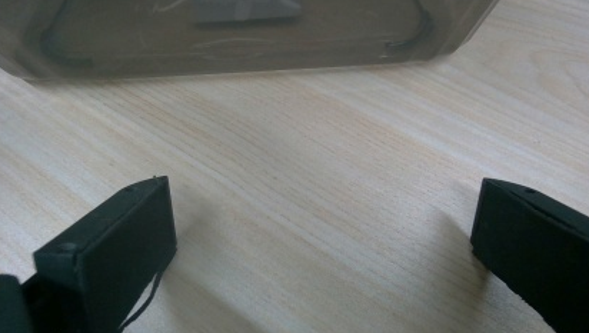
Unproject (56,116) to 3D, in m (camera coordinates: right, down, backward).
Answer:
(-0.094, -0.020, -0.122)

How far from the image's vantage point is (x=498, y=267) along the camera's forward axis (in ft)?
0.252

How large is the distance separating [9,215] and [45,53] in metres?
0.076

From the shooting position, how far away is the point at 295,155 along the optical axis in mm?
113

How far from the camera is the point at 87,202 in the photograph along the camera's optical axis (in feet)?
0.346

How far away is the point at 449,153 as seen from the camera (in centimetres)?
11.3

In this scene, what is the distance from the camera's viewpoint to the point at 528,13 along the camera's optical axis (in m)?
0.147

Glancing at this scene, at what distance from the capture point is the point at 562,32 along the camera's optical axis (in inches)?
5.55

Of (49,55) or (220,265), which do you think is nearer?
(220,265)

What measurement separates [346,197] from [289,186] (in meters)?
0.020

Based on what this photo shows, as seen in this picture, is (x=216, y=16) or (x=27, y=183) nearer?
(x=27, y=183)

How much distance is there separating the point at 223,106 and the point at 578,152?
0.133 meters

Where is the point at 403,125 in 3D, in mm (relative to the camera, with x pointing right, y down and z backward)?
(42, -16, -118)

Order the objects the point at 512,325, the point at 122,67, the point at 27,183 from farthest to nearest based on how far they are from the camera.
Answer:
the point at 122,67
the point at 27,183
the point at 512,325

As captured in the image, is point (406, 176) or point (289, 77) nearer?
point (406, 176)

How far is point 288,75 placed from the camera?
130mm

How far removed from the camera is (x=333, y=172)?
0.110m

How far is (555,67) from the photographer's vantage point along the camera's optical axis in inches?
5.16

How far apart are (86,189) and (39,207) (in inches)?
0.61

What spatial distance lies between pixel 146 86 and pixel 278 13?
69 millimetres

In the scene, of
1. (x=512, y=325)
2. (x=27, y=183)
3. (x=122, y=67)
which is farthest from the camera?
(x=122, y=67)

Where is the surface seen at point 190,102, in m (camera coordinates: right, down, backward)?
(-0.041, -0.026, -0.124)

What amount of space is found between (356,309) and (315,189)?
0.039 m
